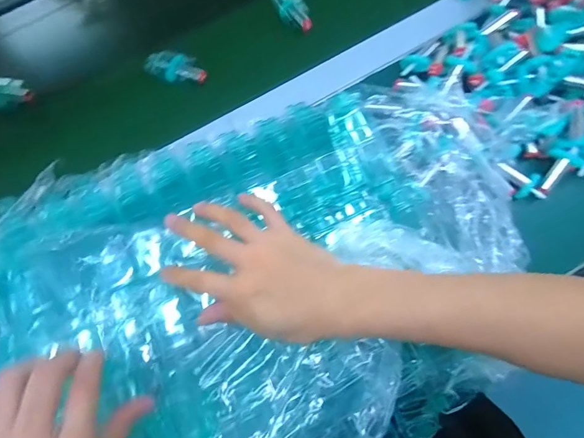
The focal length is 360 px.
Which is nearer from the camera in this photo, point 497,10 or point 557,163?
point 557,163

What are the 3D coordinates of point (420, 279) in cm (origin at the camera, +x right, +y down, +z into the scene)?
(10.5, 5.0, 30.7)

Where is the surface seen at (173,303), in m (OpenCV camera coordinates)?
(-0.114, 0.081, 0.333)

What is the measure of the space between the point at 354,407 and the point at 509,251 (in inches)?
8.56

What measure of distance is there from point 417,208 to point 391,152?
2.51 inches

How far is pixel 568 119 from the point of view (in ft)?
1.273

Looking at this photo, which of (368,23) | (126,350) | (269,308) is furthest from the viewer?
(368,23)

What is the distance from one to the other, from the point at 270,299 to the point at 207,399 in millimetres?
107

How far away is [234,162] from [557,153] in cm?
34.1

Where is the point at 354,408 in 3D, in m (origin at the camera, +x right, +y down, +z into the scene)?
(0.054, 0.168, 0.324)

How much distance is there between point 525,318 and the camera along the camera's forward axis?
291 mm

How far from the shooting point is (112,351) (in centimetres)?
31.7

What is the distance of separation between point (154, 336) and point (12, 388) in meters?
0.123

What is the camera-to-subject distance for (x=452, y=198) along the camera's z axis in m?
0.377

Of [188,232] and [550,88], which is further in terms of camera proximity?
[550,88]

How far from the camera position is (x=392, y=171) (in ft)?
1.256

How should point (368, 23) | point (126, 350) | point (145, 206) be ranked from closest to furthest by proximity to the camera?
1. point (126, 350)
2. point (145, 206)
3. point (368, 23)

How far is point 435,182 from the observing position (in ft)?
1.246

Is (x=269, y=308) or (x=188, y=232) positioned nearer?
(x=269, y=308)

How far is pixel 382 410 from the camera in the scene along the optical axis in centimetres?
30.7

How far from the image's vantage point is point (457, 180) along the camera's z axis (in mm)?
380

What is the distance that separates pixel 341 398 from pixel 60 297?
0.895ft

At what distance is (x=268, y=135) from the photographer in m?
0.384
